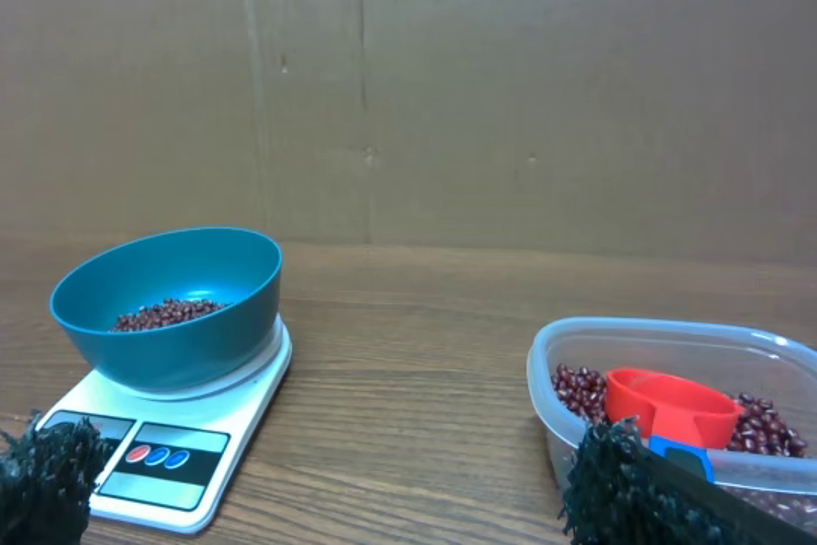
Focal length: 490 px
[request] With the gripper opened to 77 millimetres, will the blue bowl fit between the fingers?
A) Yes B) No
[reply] B)
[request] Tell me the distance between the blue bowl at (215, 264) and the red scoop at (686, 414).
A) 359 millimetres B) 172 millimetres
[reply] A)
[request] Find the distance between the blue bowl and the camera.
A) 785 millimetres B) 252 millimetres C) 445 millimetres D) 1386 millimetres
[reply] C)
